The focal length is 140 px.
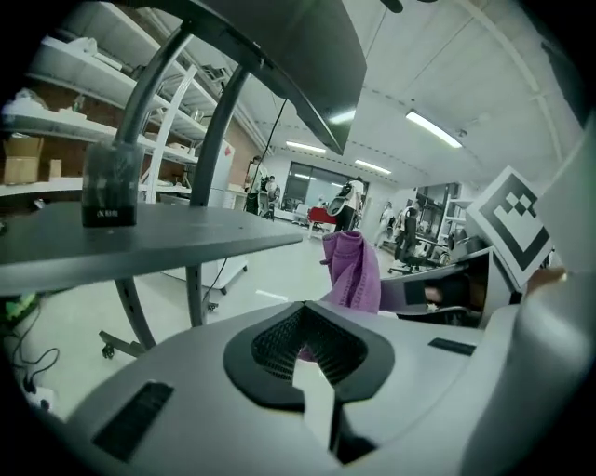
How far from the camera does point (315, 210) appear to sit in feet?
10.682

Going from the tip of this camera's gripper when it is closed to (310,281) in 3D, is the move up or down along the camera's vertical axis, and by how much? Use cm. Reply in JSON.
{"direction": "down", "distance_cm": 43.2}

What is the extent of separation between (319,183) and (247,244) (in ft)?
19.097

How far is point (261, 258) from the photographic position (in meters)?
1.624

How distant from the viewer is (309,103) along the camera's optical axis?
1.134 ft

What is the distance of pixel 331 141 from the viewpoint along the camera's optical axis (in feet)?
1.848

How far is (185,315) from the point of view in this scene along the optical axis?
22.46 inches

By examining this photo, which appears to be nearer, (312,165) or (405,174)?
(405,174)

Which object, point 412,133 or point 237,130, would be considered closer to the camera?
point 412,133

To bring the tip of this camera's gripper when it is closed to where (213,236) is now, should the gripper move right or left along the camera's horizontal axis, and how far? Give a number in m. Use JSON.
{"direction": "left", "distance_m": 0.125}

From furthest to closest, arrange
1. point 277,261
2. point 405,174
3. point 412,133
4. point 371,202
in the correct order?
point 371,202 > point 405,174 > point 412,133 > point 277,261

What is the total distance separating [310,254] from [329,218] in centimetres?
129.1

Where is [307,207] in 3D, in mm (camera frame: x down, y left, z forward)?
(-1068, -291, 5735)

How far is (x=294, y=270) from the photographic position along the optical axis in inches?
61.02

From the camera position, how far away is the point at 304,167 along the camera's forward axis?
5.458m

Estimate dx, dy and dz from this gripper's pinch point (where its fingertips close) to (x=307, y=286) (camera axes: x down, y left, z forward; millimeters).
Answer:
(447, -58, 1155)

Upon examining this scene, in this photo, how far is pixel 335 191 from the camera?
556.8 cm

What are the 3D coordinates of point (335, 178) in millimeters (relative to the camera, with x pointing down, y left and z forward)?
(-2287, -1435, 5465)

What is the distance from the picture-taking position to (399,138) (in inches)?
96.85

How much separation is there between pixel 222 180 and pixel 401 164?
490.5 centimetres

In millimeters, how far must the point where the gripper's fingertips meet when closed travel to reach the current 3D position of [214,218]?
254

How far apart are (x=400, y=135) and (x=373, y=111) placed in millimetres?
927

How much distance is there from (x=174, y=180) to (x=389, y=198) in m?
6.643

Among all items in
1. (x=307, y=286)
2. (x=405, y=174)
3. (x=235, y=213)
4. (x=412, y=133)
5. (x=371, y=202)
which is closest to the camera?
(x=235, y=213)

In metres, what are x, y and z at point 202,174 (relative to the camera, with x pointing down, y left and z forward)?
(-0.152, 0.251, 0.301)

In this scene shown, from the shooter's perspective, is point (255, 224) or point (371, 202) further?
point (371, 202)

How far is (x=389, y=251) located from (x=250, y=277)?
15.663 feet
